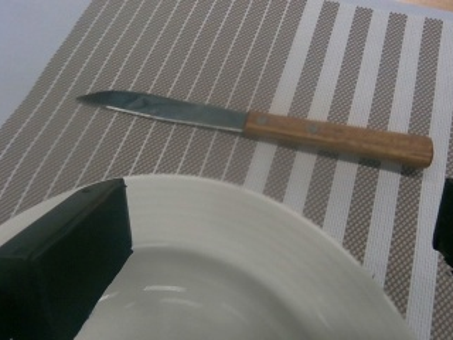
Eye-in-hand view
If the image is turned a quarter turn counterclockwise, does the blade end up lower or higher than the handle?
lower
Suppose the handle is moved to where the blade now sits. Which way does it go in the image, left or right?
left
